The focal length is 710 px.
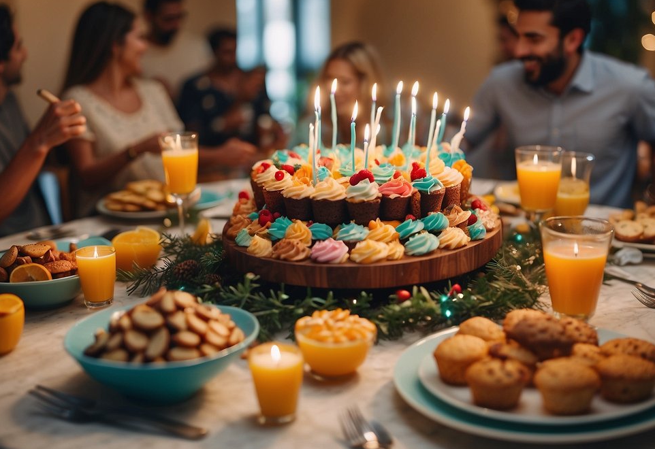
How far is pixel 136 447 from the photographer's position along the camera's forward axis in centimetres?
124

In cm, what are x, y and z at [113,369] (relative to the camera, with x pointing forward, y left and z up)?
(130, 39, -26)

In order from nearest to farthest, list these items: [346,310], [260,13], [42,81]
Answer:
[346,310] → [42,81] → [260,13]

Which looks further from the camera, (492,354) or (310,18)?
(310,18)

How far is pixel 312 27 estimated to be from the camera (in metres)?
8.65

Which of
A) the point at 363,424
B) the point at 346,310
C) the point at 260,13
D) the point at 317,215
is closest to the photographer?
the point at 363,424

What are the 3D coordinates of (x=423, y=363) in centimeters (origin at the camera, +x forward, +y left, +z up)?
(144, -20, -29)

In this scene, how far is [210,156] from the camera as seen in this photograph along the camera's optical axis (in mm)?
3892

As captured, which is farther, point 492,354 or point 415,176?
point 415,176

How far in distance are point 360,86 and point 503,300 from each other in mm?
2908

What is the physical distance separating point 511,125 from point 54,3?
371 cm

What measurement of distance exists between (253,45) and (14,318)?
7.21 meters

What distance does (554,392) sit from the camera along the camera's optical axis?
1.22 meters

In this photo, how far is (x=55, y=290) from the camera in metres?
1.87

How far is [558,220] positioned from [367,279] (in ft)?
1.68

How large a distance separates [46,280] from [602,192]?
10.00 feet

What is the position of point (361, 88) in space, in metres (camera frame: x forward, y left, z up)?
(4.49, -0.22, 0.87)

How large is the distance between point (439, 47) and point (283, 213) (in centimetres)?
656

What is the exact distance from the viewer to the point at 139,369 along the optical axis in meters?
1.27

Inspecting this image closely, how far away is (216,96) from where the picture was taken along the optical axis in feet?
19.5

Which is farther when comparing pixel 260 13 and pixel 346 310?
pixel 260 13

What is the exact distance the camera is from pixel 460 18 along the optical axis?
7.89 m

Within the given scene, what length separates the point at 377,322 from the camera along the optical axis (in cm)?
169
